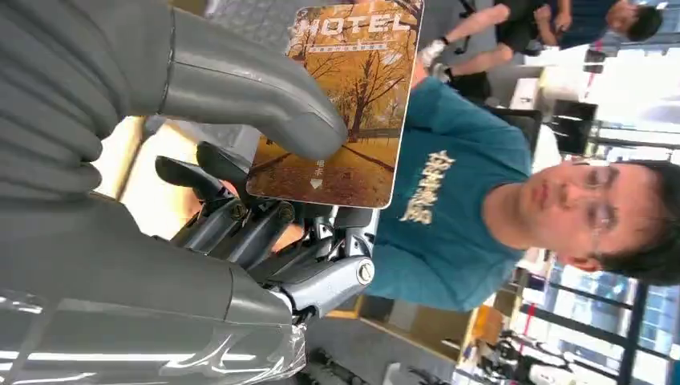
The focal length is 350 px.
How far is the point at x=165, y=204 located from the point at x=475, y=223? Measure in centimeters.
About 55.8 cm
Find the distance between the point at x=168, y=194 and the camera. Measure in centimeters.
About 42.3 cm
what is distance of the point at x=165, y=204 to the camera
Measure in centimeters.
About 42.3 cm
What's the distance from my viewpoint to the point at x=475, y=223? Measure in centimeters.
About 69.4 cm
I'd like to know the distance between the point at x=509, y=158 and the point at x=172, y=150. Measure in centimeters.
About 62.3 cm
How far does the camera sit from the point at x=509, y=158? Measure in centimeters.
About 70.9 cm
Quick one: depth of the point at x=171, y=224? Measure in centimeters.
About 43.4 cm
